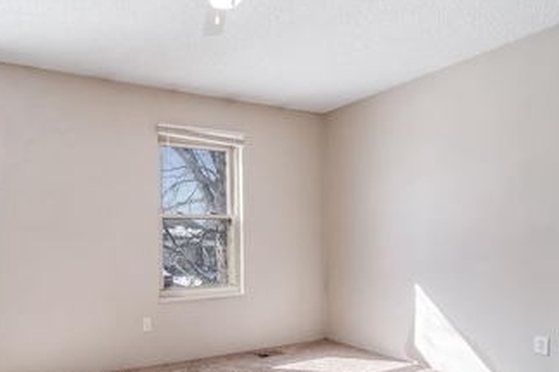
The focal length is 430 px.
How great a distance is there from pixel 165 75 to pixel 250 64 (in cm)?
68

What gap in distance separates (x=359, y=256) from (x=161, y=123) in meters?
2.30

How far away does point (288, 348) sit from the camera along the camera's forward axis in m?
4.17

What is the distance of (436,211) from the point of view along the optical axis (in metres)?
3.93

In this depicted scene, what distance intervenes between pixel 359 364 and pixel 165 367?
1.66m

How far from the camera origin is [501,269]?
3.52m

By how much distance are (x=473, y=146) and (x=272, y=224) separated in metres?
1.74

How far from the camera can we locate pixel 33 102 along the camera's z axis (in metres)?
3.02

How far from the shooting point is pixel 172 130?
12.4ft

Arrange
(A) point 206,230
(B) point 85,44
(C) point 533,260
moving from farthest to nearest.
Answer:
1. (A) point 206,230
2. (C) point 533,260
3. (B) point 85,44

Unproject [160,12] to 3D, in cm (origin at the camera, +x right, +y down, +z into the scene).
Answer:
(-73, -101, 258)

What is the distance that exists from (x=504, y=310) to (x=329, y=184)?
1.95 meters

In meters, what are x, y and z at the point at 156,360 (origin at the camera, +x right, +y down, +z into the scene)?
(-1.06, 1.51, 3.41)

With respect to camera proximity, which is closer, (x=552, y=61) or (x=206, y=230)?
(x=552, y=61)

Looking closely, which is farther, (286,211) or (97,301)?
(286,211)

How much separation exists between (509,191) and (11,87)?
3.68 meters

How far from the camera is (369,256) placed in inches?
173

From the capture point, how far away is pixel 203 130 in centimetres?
398

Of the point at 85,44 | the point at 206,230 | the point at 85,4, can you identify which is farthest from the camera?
the point at 206,230

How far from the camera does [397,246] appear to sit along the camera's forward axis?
418 centimetres

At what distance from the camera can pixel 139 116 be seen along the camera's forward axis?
11.8 feet

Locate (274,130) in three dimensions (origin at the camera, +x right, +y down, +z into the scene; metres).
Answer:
(-0.12, -0.53, 4.55)

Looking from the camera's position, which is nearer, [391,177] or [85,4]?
[85,4]
